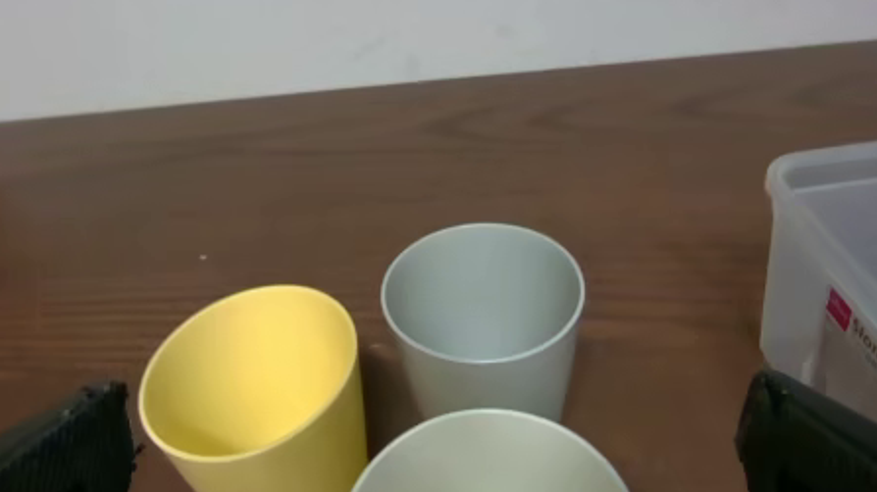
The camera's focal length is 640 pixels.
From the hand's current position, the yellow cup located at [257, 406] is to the left.
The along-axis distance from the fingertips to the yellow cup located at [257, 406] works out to 13.2 cm.
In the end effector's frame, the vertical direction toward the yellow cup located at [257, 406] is down.
